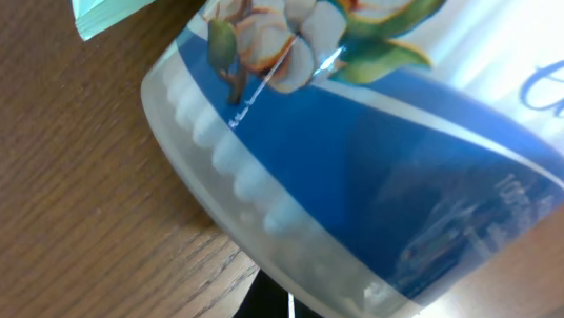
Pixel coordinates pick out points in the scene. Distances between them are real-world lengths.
Question: How long would a straight line from point (20, 48) to point (138, 5) be? Tell me briefly.
Answer: Around 5.4 cm.

Question: What's nearer the camera in this picture, point (314, 302) or point (16, 300)? Answer in a sentence.
Answer: Point (314, 302) is in front.

Question: Give me the range from the camera to point (87, 24). Answer in a sentence.
Answer: I'd say 10.0 cm.

Question: From the camera, how far is point (20, 48)? Tell me briefly.
Answer: Somewhere near 12.0 cm.

Question: depth from camera for point (138, 5)
Answer in a sentence.
Answer: I'd say 10.0 cm.

